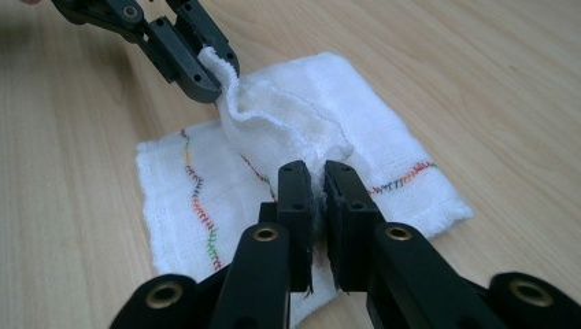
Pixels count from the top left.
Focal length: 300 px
For this image, determine the depth of the spot at <134, 306>. (in m) Leave out the unit.
Answer: 0.053
For this image, determine the depth of the spot at <88, 63>. (in m) Leave out the unit.
Answer: 0.237
For this image, determine the depth of the spot at <511, 40>. (in m) Leave out the unit.
Answer: 0.265
For this image, determine the depth of the spot at <552, 70>. (in m) Leave out the unit.
Answer: 0.244
For this image, determine the depth of the spot at <130, 287>. (in m) Leave out the unit.
Answer: 0.148
For this image, determine the depth of the spot at <28, 222>. (in m) Leave out the unit.
Answer: 0.165
